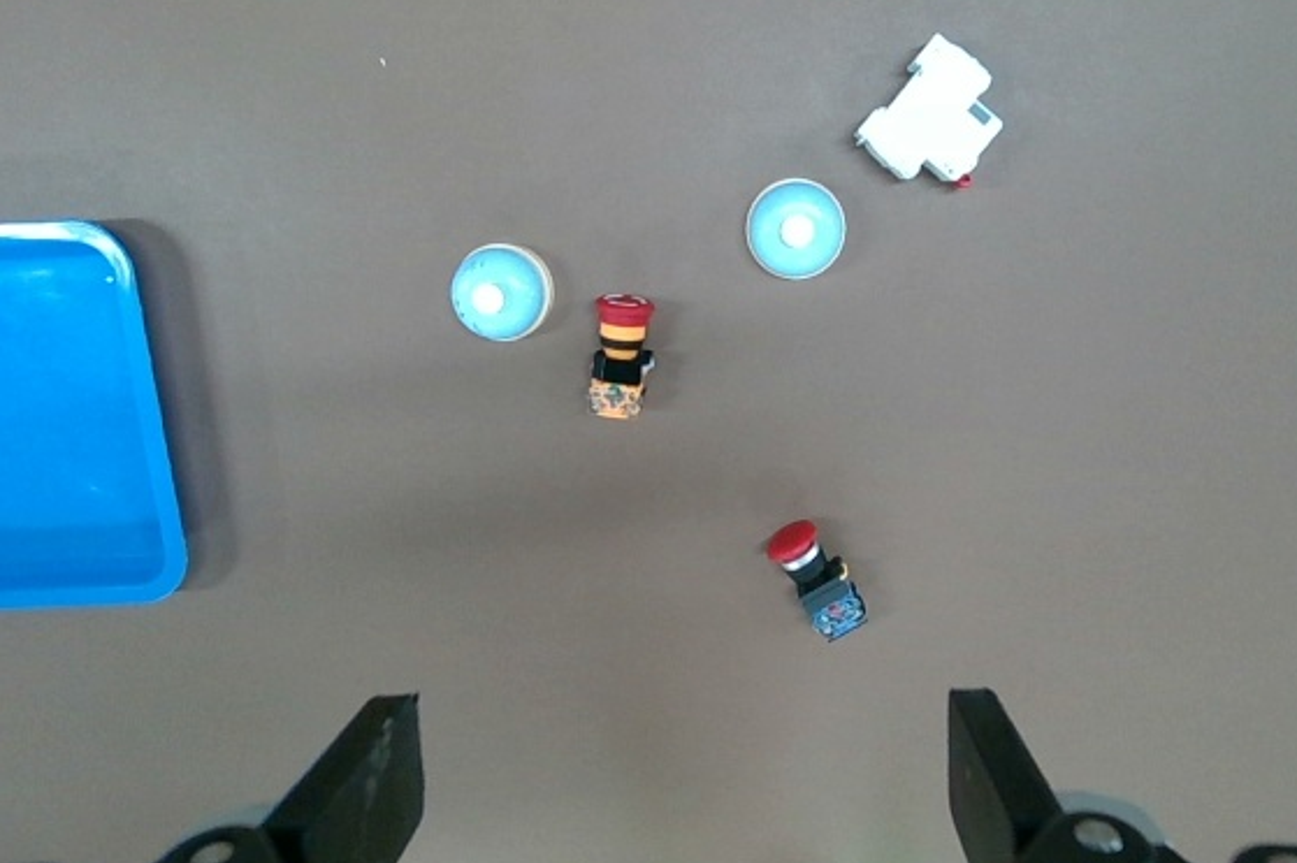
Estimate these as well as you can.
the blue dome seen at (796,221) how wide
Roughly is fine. 2 inches, roughly.
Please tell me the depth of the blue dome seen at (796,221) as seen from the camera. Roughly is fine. Estimated at 21 inches.
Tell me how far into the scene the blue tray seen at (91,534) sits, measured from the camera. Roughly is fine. It's about 25 inches away.
